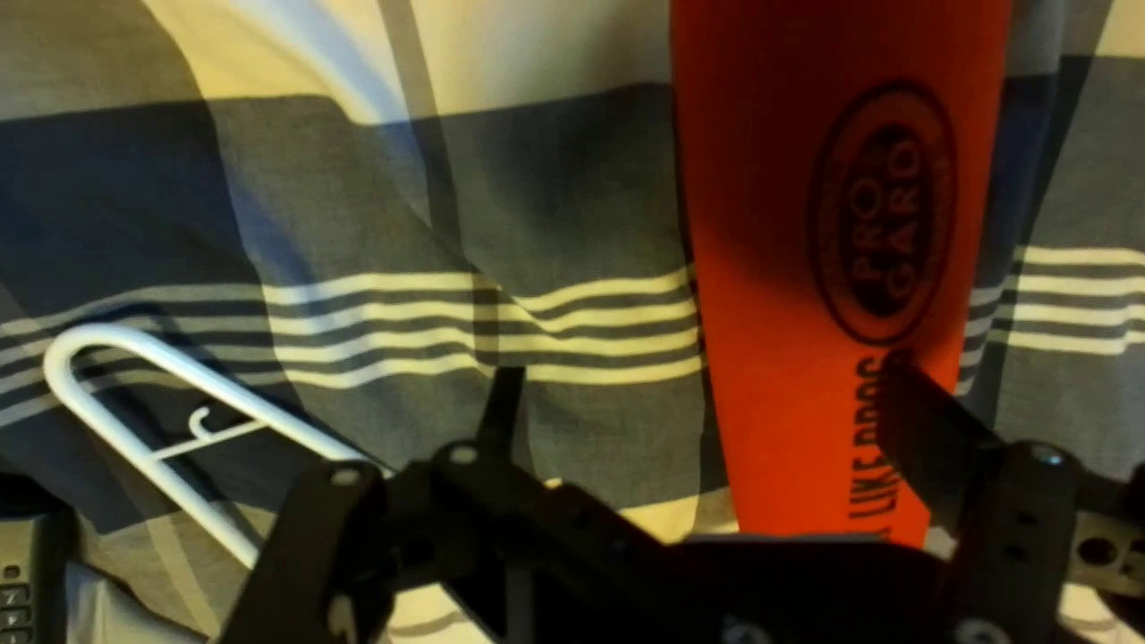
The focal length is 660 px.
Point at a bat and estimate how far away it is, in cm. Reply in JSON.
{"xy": [788, 295], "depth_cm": 18.5}
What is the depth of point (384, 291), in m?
0.22
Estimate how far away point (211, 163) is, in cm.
20.0
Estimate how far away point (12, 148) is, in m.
0.19
